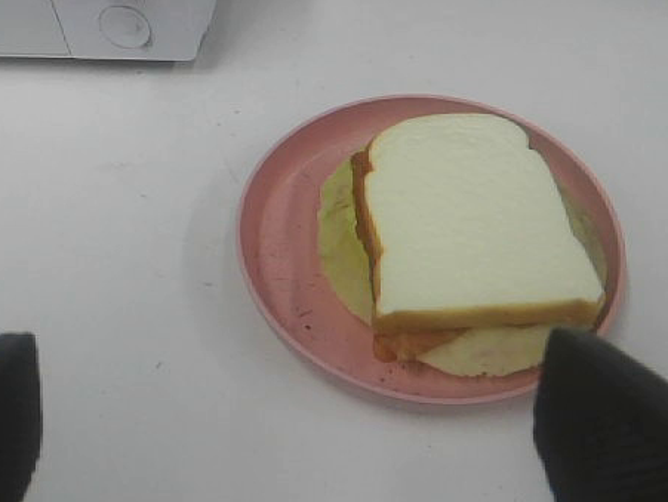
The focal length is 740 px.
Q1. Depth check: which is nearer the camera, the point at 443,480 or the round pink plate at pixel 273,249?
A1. The point at 443,480

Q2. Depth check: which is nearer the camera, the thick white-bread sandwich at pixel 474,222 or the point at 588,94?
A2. The thick white-bread sandwich at pixel 474,222

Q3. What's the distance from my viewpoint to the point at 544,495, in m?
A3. 0.358 meters

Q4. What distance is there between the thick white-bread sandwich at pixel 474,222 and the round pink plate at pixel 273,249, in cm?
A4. 11.9 centimeters

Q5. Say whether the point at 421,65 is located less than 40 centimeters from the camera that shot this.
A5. No

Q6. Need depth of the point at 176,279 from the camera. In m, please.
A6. 0.426 meters

